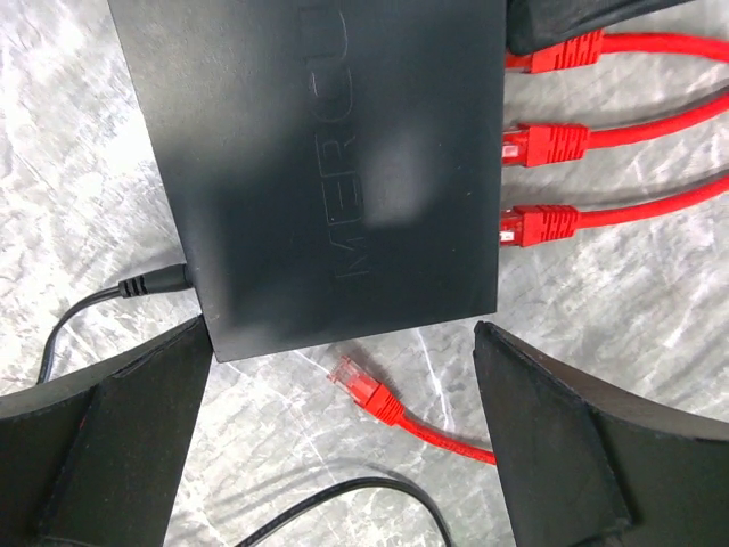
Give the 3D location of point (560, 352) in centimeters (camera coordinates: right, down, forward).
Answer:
(9.2, 3.5, 20.6)

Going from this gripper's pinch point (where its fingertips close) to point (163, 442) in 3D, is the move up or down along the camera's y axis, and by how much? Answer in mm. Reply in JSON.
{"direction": "down", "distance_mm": 24}

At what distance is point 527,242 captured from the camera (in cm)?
15.8

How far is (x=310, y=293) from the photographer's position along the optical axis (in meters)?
0.141

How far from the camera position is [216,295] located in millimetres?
137

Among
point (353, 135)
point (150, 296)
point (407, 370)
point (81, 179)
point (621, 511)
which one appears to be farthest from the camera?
point (407, 370)

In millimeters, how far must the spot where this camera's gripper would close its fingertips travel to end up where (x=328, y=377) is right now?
52

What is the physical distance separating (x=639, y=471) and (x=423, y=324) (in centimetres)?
9.5

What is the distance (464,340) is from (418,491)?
9.7 cm

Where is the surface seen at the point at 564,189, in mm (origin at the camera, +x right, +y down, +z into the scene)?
(78, -33, 171)

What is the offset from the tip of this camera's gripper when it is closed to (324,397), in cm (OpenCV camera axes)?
(-1.2, 3.7, 5.2)

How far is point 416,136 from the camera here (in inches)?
4.95

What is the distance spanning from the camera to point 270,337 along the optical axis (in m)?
0.147

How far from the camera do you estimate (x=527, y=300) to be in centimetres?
19.1

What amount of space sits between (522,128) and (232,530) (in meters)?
0.236

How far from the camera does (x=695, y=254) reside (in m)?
0.191

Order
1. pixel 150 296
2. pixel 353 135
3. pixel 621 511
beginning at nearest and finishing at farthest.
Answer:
pixel 621 511 < pixel 353 135 < pixel 150 296

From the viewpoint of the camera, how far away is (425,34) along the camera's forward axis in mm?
115

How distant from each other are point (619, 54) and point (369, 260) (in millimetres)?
112

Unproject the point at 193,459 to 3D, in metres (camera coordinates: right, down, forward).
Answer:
(-0.080, 0.086, 0.208)

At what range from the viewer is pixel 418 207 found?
0.442 feet

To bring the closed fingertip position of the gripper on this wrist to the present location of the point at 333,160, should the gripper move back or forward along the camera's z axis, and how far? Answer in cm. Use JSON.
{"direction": "back", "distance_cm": 2.4}

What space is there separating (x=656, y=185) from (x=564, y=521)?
0.146 meters

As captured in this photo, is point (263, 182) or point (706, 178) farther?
point (706, 178)

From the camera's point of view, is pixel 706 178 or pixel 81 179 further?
pixel 706 178

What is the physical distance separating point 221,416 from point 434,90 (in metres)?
0.160

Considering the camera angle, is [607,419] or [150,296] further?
[150,296]
